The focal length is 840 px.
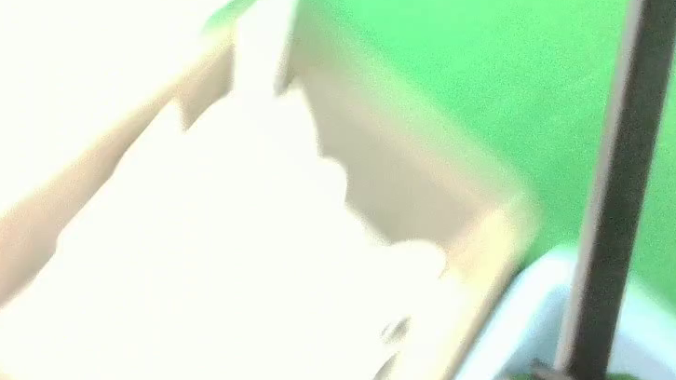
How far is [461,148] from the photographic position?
54.6 centimetres

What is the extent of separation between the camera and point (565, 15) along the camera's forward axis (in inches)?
19.36

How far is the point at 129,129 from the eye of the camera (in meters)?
0.49

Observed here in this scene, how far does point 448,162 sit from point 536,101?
6.3cm

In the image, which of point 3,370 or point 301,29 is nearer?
point 3,370

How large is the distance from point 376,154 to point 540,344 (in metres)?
0.15

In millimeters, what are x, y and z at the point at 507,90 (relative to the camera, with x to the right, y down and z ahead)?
(101, -60, 524)

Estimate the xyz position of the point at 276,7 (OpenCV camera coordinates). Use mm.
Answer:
(-41, -119, 555)

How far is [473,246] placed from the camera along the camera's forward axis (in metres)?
0.52

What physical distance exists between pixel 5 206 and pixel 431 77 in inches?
10.63

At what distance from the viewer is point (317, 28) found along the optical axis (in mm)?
558

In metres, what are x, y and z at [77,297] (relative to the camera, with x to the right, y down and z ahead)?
(-0.135, 0.056, 0.426)

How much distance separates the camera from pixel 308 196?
51.2 centimetres

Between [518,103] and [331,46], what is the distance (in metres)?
0.12

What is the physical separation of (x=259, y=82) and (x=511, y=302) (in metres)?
0.21

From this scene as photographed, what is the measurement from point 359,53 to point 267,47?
6.0 cm

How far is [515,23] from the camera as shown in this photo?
507 millimetres

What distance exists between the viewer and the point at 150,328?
42.1cm

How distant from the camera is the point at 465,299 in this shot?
46.9 centimetres
